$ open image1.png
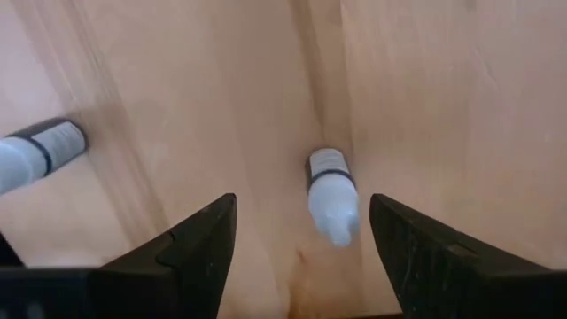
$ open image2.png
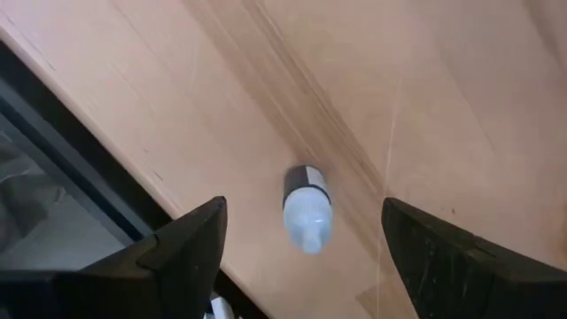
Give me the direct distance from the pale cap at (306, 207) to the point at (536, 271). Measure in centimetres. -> 5.6 centimetres
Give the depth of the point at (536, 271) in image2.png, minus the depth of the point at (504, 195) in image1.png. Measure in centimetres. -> -7.6 centimetres
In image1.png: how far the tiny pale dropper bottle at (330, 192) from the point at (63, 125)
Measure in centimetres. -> 11.2 centimetres
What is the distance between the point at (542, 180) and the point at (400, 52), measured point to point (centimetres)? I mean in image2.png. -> 8.7 centimetres
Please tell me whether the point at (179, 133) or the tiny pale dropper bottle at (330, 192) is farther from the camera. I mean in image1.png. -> The point at (179, 133)
